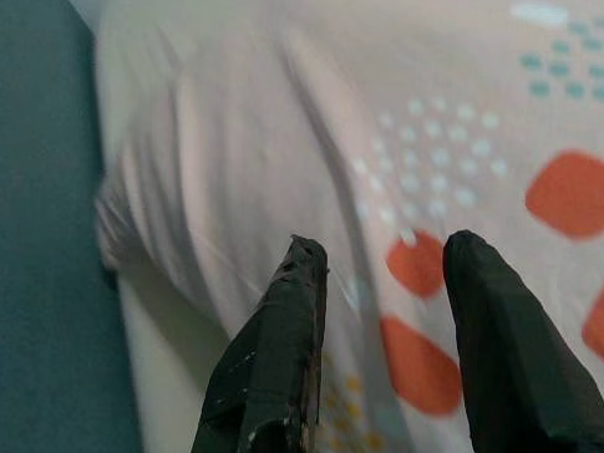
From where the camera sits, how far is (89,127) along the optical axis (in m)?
0.503

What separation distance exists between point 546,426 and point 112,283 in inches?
15.34

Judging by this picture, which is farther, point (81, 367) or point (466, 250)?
point (81, 367)

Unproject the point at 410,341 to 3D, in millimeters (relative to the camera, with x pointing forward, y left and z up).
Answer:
(180, -38, -41)

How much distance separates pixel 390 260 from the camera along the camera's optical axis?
190 millimetres

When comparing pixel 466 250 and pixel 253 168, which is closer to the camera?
pixel 466 250

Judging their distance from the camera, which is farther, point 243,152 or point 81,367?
point 81,367

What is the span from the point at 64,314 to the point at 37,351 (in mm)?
40

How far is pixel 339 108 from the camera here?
22.0cm

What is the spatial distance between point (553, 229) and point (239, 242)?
139 mm

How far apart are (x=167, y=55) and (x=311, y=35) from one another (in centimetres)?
35.5

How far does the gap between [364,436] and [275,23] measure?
198mm

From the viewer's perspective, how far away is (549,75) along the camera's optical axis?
0.191 m

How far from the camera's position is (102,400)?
33.1cm

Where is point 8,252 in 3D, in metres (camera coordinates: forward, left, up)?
(0.304, 0.170, -0.015)

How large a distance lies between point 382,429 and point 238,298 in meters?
0.098

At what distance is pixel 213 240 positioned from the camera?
26.2cm

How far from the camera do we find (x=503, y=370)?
0.071m

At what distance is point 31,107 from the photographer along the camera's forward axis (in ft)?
1.331

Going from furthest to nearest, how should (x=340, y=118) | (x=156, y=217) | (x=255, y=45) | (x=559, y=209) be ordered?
1. (x=156, y=217)
2. (x=255, y=45)
3. (x=340, y=118)
4. (x=559, y=209)

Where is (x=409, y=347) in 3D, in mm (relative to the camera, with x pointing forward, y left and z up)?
(179, -38, -43)

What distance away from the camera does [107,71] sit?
56.3 centimetres

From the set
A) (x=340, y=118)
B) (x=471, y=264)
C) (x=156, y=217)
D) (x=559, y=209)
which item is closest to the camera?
(x=471, y=264)
